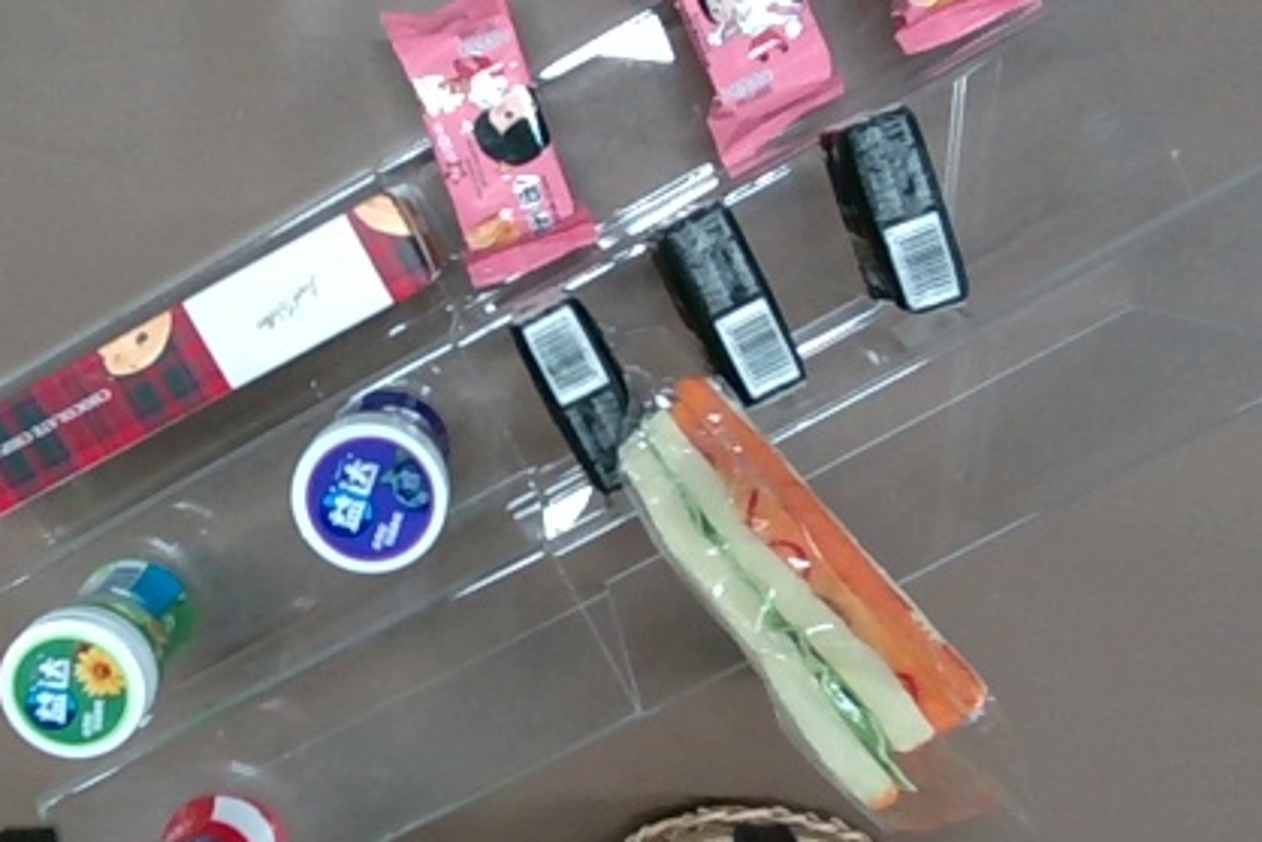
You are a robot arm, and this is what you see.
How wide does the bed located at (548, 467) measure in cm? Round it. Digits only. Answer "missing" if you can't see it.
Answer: missing
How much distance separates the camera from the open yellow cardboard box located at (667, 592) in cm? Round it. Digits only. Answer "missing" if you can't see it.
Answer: missing
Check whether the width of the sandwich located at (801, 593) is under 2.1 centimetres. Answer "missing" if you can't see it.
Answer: No
